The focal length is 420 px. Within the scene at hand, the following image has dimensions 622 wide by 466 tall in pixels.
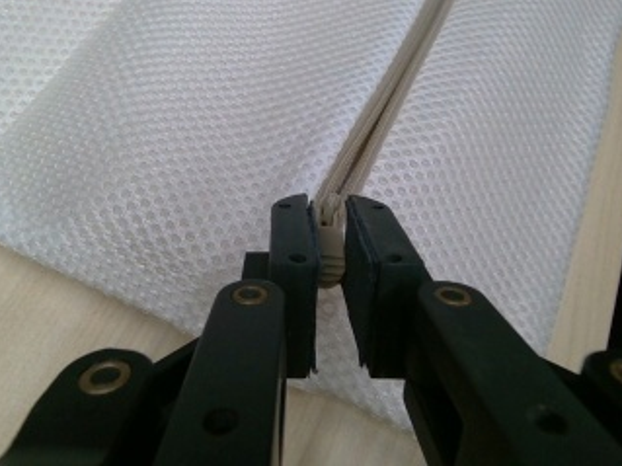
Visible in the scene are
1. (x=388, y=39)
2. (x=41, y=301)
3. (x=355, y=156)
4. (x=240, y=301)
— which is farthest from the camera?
(x=388, y=39)

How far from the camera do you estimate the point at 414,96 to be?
0.566 ft

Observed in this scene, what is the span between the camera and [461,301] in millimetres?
74

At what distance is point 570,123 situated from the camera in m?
0.184

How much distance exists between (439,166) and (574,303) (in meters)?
0.070

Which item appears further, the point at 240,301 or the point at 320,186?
the point at 320,186

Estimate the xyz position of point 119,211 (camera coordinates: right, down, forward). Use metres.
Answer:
(-0.063, -0.007, 0.137)

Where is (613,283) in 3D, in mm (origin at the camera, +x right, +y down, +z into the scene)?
(114, 19, 162)

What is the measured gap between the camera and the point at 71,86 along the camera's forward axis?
0.500 ft

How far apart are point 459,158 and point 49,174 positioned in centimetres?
14.9

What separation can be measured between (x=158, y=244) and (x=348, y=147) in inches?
2.97

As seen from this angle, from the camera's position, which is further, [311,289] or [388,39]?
[388,39]

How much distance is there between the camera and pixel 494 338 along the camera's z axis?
0.064m

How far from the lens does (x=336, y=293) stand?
0.437ft

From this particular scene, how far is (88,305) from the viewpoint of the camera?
0.132 m

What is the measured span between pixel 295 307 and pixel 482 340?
3.3 centimetres

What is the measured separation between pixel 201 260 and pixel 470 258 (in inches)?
3.74

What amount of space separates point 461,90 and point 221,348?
160 mm

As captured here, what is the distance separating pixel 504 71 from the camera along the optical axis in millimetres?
187

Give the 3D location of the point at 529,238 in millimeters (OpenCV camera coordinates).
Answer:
(82, 2, 162)

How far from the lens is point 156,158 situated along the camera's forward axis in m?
0.146

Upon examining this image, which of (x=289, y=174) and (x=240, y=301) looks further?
(x=289, y=174)

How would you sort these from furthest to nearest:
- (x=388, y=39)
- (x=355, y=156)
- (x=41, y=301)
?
(x=388, y=39) > (x=355, y=156) > (x=41, y=301)
